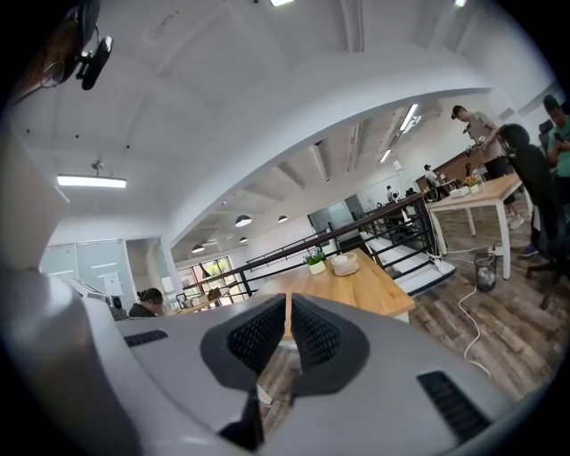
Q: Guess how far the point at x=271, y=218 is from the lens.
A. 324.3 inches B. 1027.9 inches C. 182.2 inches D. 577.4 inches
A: A
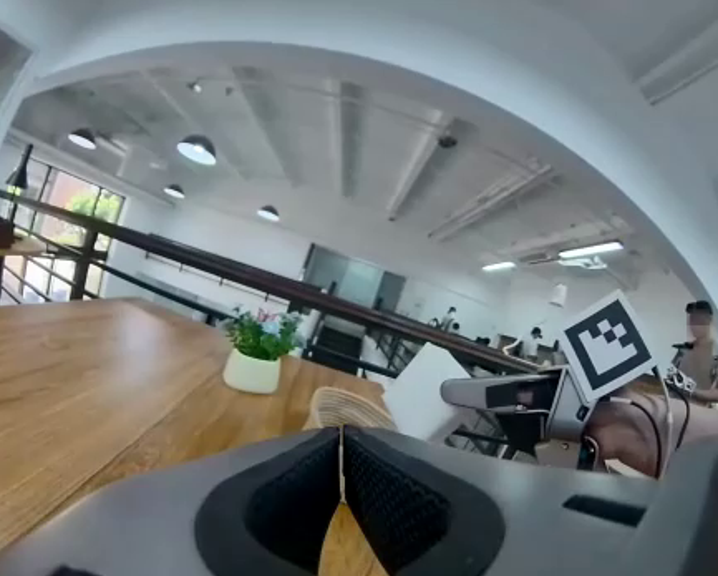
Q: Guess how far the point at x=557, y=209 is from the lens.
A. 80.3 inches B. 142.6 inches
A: B
